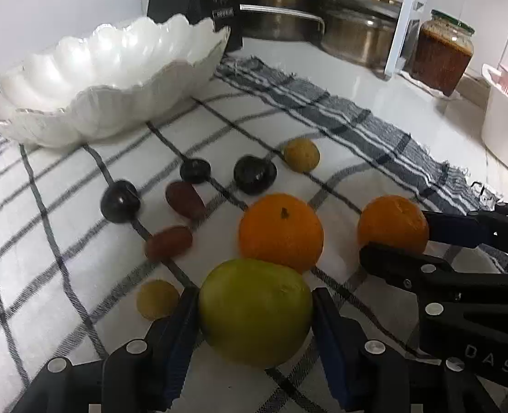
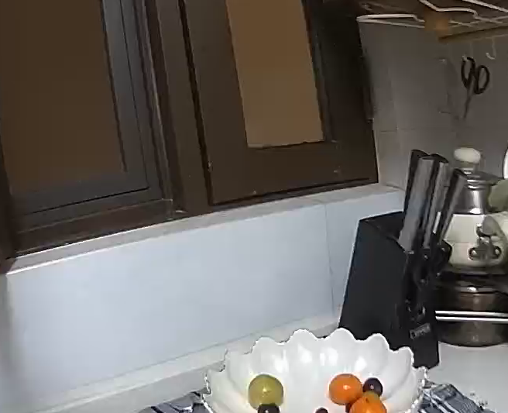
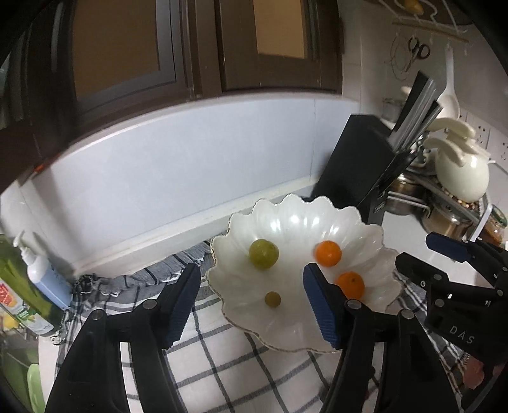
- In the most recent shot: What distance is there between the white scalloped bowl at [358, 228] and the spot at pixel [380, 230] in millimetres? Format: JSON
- {"estimate_mm": 42}
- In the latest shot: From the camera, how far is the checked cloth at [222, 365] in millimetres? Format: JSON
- {"estimate_mm": 198}
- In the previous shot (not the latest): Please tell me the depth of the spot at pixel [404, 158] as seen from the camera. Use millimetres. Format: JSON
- {"estimate_mm": 860}
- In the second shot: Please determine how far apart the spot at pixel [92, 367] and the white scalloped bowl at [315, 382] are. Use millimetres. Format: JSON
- {"estimate_mm": 323}
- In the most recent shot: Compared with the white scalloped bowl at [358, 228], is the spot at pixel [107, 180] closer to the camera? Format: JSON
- {"estimate": true}
